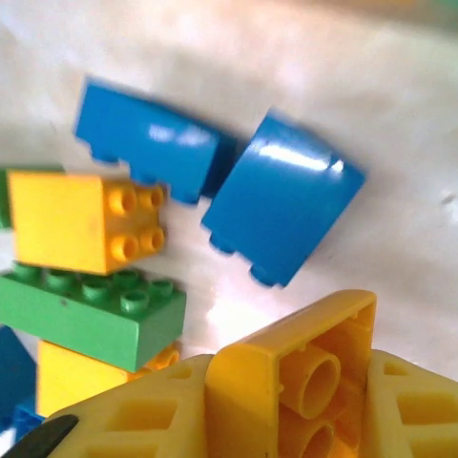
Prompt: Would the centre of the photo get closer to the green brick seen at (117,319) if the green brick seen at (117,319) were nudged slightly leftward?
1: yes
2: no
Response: 2

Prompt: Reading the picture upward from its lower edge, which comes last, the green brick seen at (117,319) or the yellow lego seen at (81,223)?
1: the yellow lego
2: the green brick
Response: 1

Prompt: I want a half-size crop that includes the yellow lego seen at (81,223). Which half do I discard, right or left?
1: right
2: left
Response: 1

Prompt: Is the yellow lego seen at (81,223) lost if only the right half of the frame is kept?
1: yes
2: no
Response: 1

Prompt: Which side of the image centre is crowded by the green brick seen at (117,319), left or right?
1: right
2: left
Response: 2

